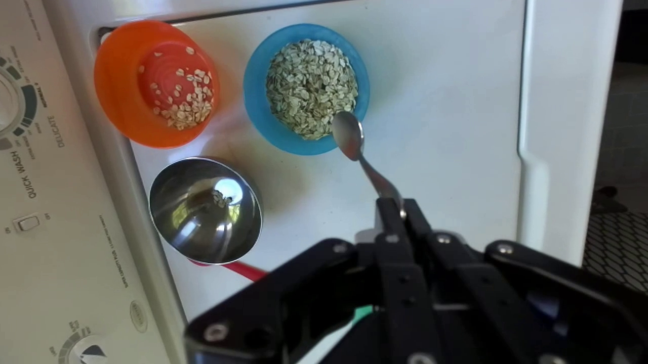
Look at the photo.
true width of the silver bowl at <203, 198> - 12 cm
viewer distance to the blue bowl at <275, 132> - 37 cm
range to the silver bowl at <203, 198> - 41 cm
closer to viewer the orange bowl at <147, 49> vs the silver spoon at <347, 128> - The silver spoon
